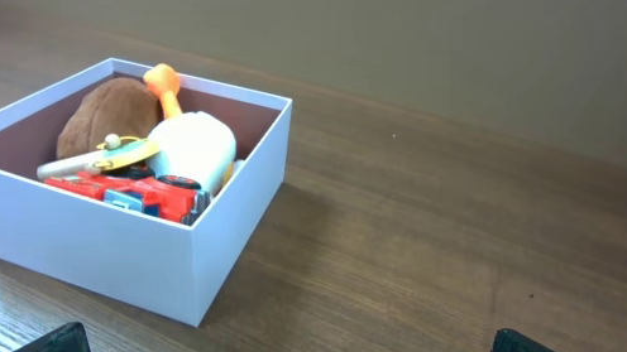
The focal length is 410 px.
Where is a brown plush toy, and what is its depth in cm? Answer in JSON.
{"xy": [119, 109], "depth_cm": 32.9}
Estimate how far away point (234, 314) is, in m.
0.288
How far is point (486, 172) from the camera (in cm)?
48.3
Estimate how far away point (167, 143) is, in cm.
32.1
